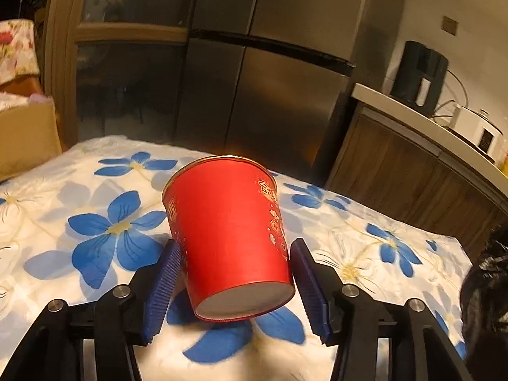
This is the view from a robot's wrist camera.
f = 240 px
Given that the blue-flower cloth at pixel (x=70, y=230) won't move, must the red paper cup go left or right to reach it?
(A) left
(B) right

A

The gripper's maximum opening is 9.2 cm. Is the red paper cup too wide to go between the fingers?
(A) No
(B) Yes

A

